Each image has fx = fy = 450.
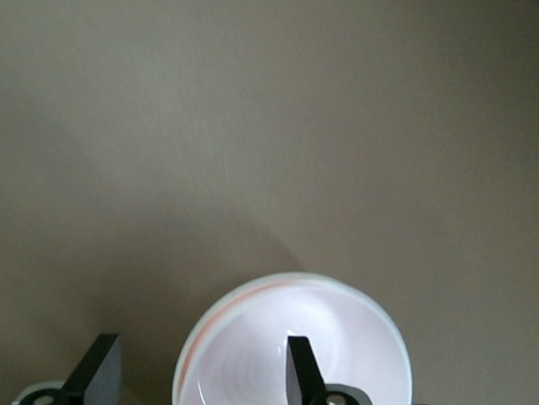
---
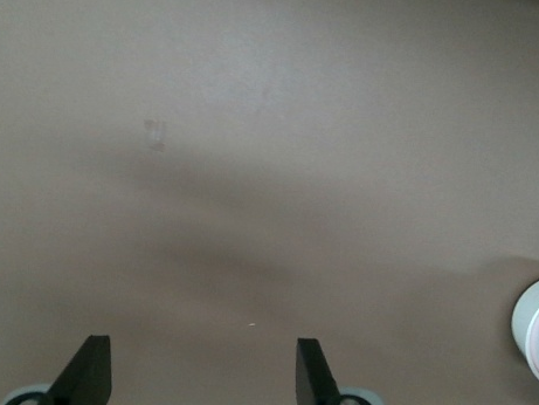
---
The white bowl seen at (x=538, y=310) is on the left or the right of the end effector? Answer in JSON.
{"answer": "right"}
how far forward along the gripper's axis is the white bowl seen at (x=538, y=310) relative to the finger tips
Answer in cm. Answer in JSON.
{"answer_cm": 26}
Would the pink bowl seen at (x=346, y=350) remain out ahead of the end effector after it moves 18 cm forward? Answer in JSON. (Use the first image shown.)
{"answer": false}
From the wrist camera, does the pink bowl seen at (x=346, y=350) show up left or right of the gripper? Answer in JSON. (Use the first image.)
{"answer": "right"}
